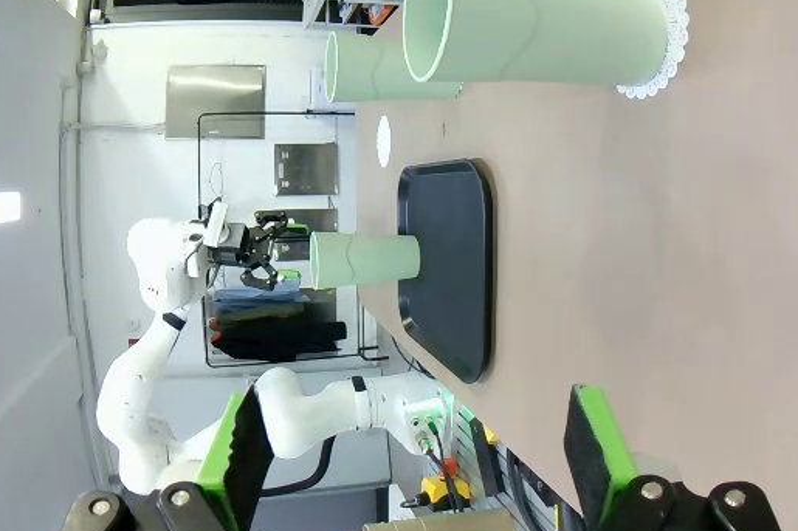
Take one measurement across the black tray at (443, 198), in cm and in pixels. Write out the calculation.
Actual size ≈ 26.2 cm
Opposite edges: (446, 163), (446, 364)
Size in pixels = 364 − 163 = 201 px
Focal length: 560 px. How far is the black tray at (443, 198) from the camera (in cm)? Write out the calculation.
Depth = focal length × actual size ÷ size in pixels = 560 × 26.2 ÷ 201 = 73.0 cm
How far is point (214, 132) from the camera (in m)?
4.241
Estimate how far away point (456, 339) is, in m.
0.711
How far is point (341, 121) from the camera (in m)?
4.542
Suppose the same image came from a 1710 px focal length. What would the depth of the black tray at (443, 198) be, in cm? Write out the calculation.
Depth = focal length × actual size ÷ size in pixels = 1710 × 26.2 ÷ 201 = 222.9 cm
